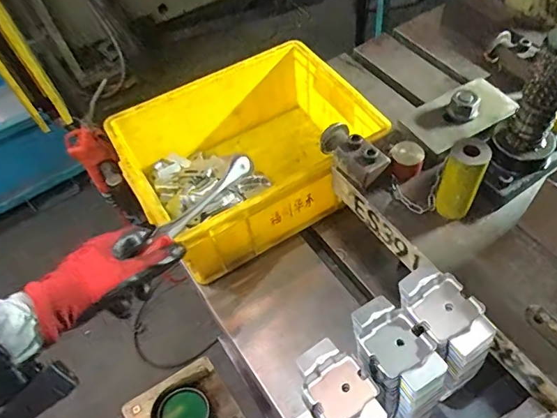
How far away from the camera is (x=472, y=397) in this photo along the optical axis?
499mm

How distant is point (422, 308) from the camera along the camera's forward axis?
0.405 m

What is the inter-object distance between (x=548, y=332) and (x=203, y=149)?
59.0 cm

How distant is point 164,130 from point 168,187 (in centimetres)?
9.5

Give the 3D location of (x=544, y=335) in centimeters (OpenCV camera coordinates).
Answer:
(26.8, 12.7, 41.6)

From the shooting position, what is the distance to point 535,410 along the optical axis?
1.215ft

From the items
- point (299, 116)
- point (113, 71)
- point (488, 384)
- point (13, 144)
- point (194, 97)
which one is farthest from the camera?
point (113, 71)

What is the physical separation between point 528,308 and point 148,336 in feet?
4.898

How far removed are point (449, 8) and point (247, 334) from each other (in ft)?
2.681

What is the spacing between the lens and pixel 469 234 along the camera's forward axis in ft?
1.637

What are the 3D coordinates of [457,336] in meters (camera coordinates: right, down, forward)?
(0.159, 0.113, 0.372)

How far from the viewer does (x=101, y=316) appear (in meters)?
1.613

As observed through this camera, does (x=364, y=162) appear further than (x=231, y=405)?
No

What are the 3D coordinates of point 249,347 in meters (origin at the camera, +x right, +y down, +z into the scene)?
(-0.037, 0.181, 0.573)

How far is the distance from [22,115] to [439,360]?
182.1cm

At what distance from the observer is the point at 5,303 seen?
1.272ft

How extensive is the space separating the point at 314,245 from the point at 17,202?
71.73 inches

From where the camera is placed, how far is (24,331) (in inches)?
14.96

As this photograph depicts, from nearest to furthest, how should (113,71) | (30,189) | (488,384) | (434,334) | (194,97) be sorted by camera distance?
(434,334), (488,384), (194,97), (30,189), (113,71)

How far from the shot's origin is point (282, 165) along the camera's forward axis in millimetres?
753

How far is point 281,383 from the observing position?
21.35 inches

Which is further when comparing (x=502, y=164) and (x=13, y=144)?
(x=13, y=144)

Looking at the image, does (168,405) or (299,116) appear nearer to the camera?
(168,405)
